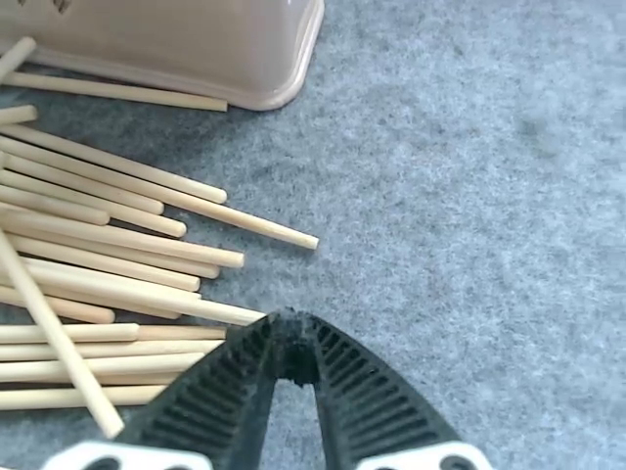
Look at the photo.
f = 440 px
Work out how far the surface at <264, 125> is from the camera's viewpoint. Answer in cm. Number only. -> 18.3
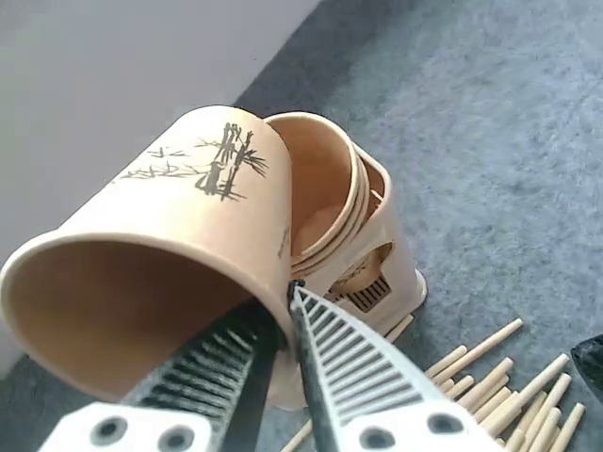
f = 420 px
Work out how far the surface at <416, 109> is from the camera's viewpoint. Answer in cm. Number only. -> 38.9
